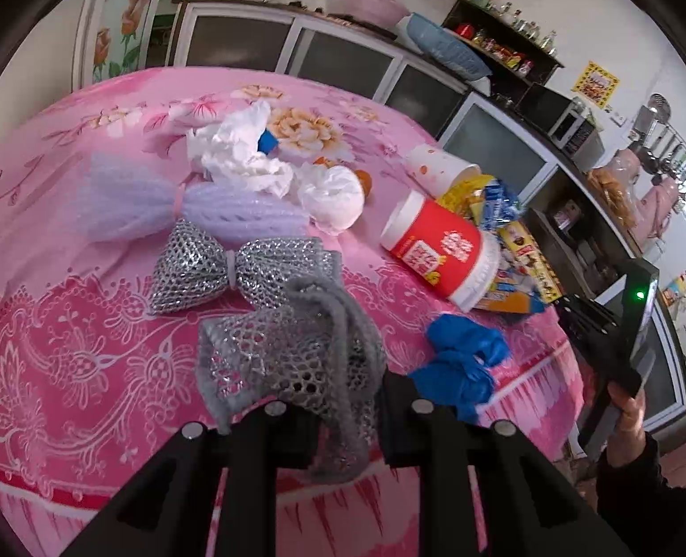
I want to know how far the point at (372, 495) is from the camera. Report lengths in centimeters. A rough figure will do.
10 cm, roughly.
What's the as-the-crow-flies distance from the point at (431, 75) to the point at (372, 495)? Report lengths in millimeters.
Close to 1477 mm.
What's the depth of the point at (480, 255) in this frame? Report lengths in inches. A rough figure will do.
Its depth is about 8 in.
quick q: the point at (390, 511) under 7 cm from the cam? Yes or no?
no
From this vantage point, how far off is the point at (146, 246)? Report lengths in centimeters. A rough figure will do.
The depth is 14 cm.
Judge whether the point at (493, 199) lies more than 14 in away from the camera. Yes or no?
no
